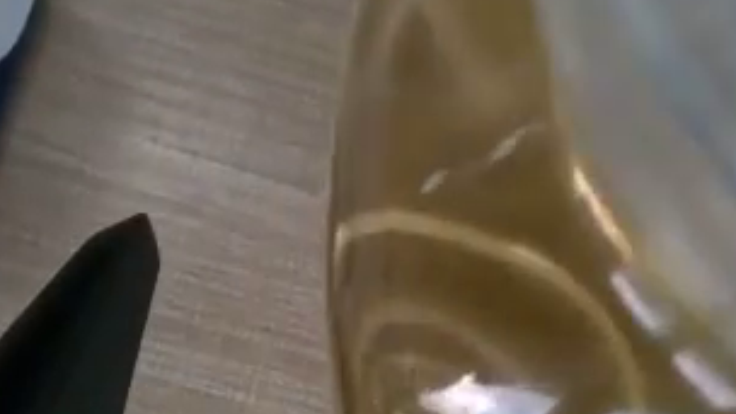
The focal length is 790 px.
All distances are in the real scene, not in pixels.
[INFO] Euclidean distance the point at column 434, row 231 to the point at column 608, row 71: 0.063 m.
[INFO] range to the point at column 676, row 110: 0.201 m.
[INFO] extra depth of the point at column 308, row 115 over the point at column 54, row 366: 0.116 m.
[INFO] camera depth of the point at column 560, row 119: 0.197 m.
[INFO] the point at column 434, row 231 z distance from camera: 0.187 m.
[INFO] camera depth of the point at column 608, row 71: 0.203 m.
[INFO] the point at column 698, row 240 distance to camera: 0.190 m.
